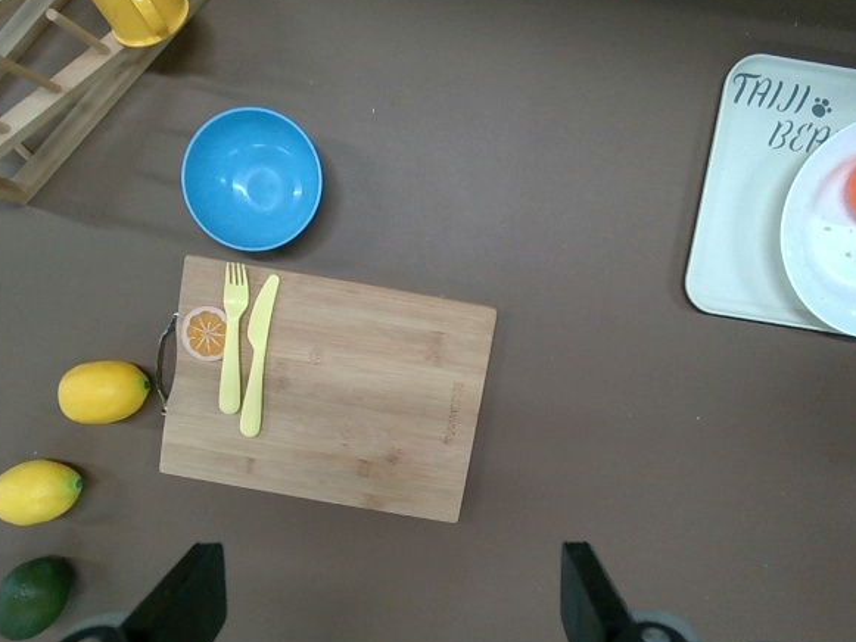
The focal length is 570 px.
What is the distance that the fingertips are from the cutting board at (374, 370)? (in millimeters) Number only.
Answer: 443
